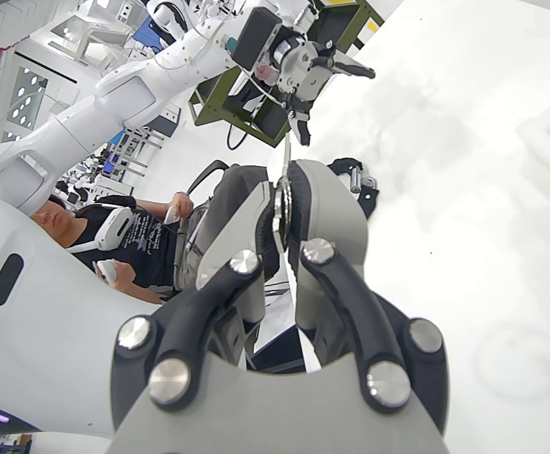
In this image, the depth of the spot at pixel 178,76 is roughly 47.7 centimeters.
Of the pair the spot at pixel 314,209 and the spot at pixel 220,164, the one farther out is the spot at pixel 220,164.
Of the spot at pixel 363,14 and the spot at pixel 95,14, the one farther from the camera is the spot at pixel 95,14.
The 3D distance between the spot at pixel 314,209 and the spot at pixel 363,14 comes to 114.5 centimeters.
